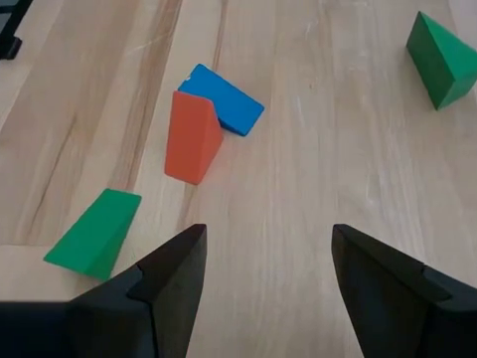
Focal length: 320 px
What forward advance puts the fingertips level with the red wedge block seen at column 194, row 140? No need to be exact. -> 11 cm
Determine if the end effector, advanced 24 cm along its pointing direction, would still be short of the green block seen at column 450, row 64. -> no
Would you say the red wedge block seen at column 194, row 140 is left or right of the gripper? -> left
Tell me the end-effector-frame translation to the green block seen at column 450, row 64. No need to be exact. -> 12 cm right, then 5 cm up, then 12 cm forward
